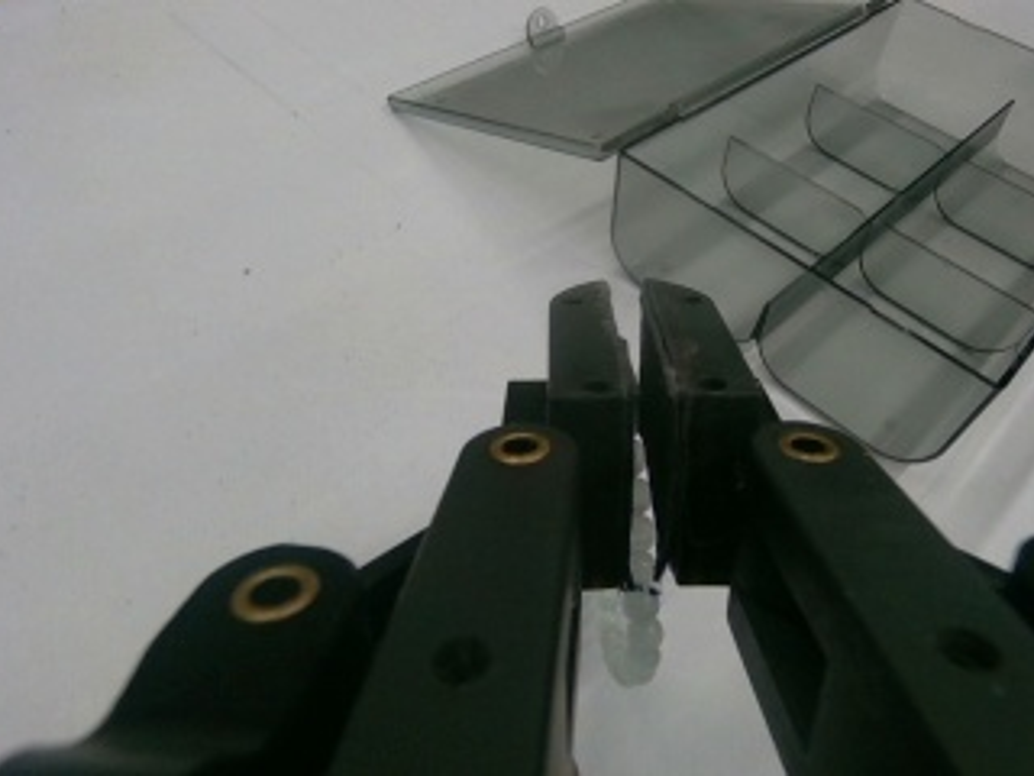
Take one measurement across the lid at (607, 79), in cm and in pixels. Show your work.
Actual span ≈ 15.6 cm
Edge pixels: (392, 103), (790, 60)
Span in the image = √((790 − 392)² + (103 − 60)²) = 400 px
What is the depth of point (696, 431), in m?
0.083
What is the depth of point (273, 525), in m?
0.171
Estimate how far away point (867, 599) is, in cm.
5.6
